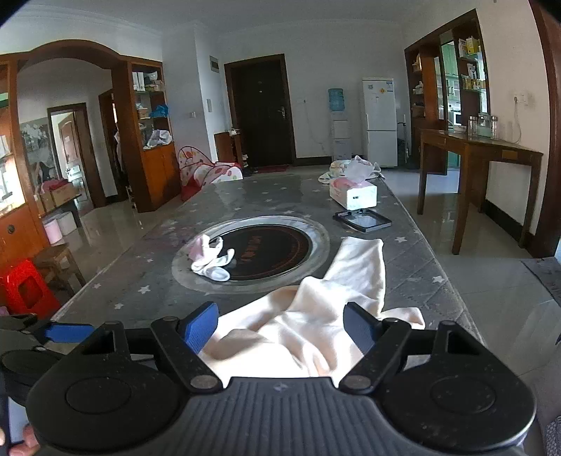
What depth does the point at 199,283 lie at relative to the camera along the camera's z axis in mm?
422

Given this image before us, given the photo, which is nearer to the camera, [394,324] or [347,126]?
[394,324]

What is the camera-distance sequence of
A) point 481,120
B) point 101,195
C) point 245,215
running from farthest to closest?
1. point 101,195
2. point 481,120
3. point 245,215

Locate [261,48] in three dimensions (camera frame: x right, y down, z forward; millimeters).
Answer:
(-324, -3227, 3459)

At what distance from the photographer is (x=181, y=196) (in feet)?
11.63

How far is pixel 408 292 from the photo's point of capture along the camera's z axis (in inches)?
13.21

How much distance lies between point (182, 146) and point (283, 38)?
2.46 meters

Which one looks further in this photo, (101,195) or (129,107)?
(101,195)

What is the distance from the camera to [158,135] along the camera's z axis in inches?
126.65

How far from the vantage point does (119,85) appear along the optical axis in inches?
92.73

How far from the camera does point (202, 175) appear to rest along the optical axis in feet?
10.46

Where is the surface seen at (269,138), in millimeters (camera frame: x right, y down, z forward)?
(-191, -1812, 4273)

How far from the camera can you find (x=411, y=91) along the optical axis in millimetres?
3346

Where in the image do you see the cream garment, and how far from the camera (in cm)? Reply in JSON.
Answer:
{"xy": [316, 316], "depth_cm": 27.6}

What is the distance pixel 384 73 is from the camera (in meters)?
3.31

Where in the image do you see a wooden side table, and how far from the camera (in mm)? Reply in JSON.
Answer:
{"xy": [480, 147], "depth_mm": 1159}

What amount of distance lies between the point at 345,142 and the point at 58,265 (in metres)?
4.12

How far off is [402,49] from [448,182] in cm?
239.3

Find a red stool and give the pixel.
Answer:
(28, 288)

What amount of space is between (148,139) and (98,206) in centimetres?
191.9
